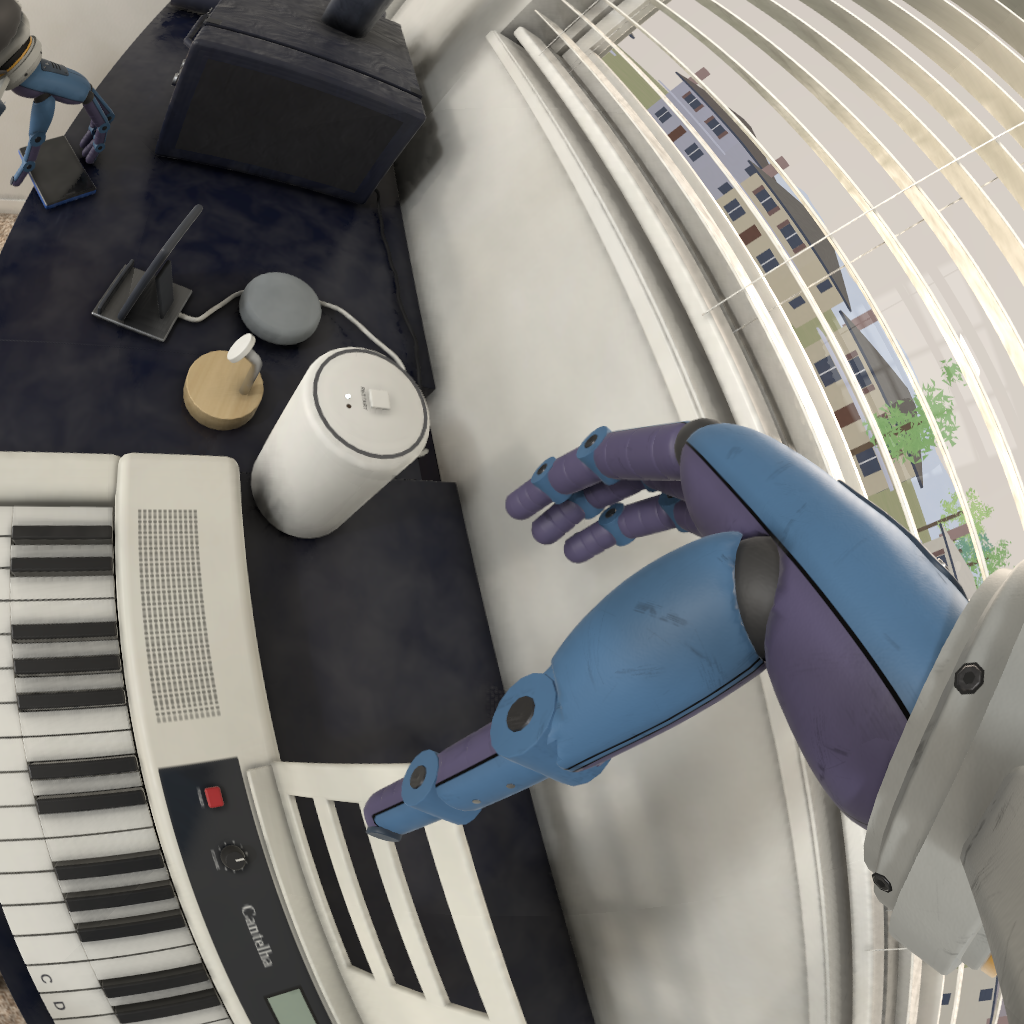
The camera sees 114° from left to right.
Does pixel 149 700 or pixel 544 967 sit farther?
pixel 544 967

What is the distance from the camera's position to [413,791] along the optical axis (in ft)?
0.39

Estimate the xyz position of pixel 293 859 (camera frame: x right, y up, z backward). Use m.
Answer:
(-0.153, -0.243, -0.281)

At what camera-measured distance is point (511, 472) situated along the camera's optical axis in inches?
21.17

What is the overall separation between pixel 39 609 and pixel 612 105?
2.694ft

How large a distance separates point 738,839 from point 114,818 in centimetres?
46.8

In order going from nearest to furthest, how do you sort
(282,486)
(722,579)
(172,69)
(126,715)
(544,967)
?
(722,579), (126,715), (282,486), (544,967), (172,69)

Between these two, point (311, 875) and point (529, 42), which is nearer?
point (311, 875)

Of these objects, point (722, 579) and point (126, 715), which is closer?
point (722, 579)

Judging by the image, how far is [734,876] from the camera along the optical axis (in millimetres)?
330

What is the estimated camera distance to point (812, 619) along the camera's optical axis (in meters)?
0.07

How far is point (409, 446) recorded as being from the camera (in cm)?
36.7

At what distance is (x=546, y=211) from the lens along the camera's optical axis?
0.50 metres

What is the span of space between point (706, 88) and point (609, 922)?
0.85 m

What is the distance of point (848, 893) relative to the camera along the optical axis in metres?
0.29

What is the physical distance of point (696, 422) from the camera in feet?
0.43

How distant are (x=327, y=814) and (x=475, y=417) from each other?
17.30 inches

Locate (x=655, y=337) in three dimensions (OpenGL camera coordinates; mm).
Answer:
(117, 142, -393)

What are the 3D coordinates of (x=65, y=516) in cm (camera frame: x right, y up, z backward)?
(-32.6, -0.3, -27.7)

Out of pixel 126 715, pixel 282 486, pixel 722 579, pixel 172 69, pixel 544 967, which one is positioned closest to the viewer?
pixel 722 579

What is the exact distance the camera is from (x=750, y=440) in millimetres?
106

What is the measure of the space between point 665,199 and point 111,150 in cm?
71.6

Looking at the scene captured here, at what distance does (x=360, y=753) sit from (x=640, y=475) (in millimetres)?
385
